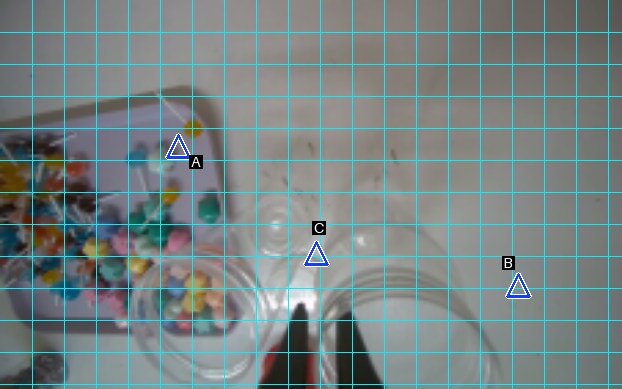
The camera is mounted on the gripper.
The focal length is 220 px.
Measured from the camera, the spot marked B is 18.9 cm away.
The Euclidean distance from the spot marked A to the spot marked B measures 33.0 cm.
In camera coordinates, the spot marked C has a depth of 21.1 cm.
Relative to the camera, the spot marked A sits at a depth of 21.0 cm.
